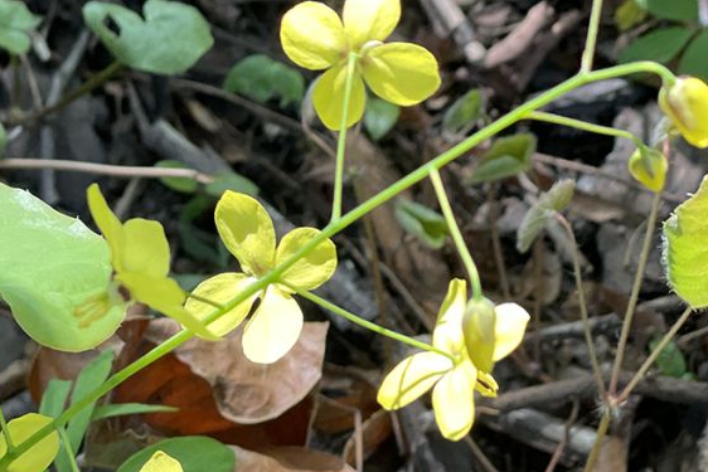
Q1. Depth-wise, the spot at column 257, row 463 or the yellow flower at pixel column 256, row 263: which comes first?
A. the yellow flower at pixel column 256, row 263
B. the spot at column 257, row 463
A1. A

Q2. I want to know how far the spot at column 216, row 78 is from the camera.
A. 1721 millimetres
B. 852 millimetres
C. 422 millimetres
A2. C

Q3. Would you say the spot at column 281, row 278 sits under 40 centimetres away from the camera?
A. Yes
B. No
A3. A

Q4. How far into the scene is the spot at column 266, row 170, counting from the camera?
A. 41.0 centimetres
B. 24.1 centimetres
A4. A

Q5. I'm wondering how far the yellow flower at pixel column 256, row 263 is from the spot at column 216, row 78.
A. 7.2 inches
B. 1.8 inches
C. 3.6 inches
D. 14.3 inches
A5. A

